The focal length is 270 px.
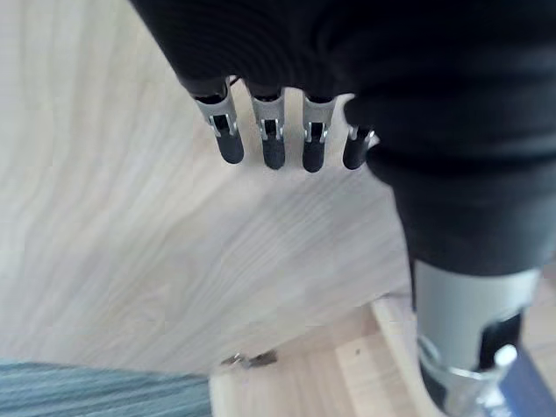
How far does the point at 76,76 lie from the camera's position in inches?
5.01

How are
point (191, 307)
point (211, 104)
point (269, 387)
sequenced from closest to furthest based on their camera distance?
point (211, 104)
point (191, 307)
point (269, 387)

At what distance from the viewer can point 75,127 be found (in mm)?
144

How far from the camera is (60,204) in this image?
179 mm

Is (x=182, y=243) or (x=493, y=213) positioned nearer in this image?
(x=493, y=213)

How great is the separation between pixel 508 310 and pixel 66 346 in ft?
1.49

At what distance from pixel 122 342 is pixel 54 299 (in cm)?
12.3

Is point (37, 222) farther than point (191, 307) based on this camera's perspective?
No

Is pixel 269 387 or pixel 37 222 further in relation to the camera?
pixel 269 387

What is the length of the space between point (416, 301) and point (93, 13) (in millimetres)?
153

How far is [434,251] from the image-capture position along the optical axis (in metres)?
0.06

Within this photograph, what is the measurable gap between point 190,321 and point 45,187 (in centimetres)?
21.0

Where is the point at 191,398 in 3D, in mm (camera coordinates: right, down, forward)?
(-161, 355, 498)

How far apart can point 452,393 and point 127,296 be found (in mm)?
276

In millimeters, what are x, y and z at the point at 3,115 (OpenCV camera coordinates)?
(-132, -45, 136)

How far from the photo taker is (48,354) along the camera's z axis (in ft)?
1.18

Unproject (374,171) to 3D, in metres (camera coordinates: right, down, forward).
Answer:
(0.023, -0.009, 0.066)

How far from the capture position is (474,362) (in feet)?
0.22

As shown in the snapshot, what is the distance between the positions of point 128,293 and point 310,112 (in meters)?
0.24

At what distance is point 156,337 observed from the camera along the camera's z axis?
0.34m

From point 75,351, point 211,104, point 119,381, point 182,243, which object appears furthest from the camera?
point 119,381

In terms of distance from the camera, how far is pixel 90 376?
1.446 ft

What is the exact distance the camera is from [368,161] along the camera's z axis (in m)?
0.07
